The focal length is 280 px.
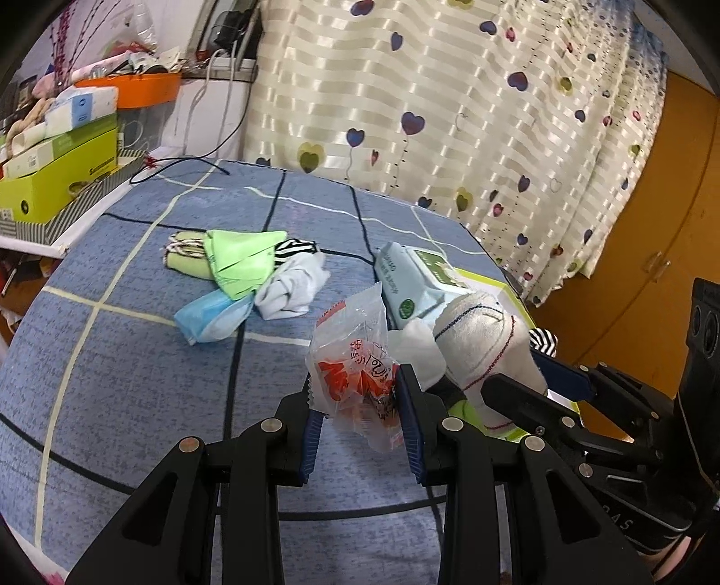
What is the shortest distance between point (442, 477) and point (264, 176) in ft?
1.926

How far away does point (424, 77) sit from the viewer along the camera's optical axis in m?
0.509

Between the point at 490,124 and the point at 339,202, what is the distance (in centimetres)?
51.2

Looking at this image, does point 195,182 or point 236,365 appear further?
point 195,182

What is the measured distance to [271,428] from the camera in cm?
7.6

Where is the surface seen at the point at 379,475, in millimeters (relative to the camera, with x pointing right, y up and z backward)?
(18, -141, -192)

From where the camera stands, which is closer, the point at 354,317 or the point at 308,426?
the point at 308,426

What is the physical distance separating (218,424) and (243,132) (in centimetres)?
64.1

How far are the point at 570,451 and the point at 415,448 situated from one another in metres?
0.070

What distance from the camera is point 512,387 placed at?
0.114 meters

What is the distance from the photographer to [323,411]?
92mm

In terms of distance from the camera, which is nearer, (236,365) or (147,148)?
(236,365)

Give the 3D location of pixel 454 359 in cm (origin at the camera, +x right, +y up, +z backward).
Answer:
(5.3, -3.2, -14.5)

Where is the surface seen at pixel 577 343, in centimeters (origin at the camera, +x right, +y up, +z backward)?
(90.2, -16.9, -86.7)

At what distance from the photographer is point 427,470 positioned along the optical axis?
2.57 inches

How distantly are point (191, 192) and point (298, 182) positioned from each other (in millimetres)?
227

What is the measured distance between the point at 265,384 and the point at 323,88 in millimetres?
611

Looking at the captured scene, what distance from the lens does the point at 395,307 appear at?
331 mm

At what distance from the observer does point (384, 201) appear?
0.629 meters

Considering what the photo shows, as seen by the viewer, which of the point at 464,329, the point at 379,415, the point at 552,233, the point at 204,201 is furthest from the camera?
the point at 552,233

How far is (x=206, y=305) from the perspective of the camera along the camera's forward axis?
0.216 m

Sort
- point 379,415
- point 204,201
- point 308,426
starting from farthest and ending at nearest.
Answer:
point 204,201 > point 379,415 > point 308,426

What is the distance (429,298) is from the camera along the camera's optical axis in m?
0.298
